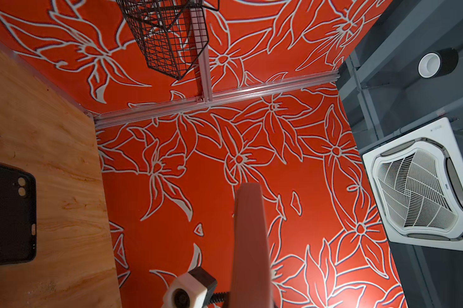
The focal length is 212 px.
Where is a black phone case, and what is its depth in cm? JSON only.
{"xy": [10, 215], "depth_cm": 34.6}
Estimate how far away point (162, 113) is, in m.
0.79
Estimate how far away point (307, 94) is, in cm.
86.8
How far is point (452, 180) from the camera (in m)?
1.56
